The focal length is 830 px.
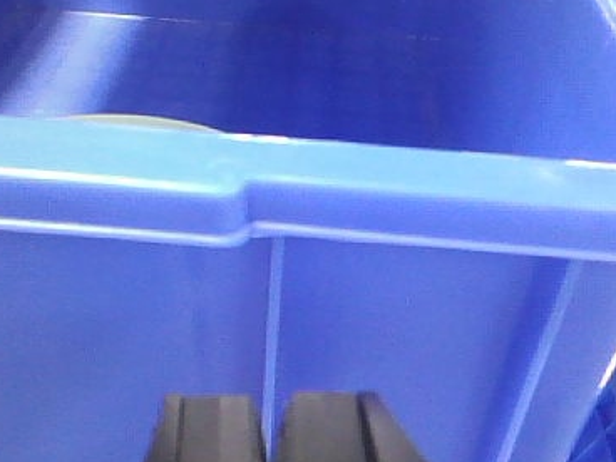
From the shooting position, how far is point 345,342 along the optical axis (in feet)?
0.712

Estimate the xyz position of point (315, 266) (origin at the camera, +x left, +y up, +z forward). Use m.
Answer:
(-0.002, -0.009, 0.195)

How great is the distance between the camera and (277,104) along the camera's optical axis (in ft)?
1.743

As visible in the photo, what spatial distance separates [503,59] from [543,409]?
194 millimetres

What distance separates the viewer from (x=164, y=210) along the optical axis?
0.165m

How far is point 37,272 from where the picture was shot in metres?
0.200

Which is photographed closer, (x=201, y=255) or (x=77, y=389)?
(x=201, y=255)

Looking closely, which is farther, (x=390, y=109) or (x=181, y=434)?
(x=390, y=109)

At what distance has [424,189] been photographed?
0.553ft

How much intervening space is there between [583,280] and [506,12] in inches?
8.37

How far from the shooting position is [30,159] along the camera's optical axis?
167 mm

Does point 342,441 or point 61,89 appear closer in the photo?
point 342,441

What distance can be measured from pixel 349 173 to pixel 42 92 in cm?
40.6

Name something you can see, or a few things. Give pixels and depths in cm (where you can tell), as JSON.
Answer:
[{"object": "green plate", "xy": [129, 119]}, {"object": "big blue bin", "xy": [240, 195], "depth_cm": 16.6}]

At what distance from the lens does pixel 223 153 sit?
172 millimetres

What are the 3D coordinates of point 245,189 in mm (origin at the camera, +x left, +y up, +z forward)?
(13, 8, 167)

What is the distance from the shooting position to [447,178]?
0.172m

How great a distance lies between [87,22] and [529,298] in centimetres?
48.9
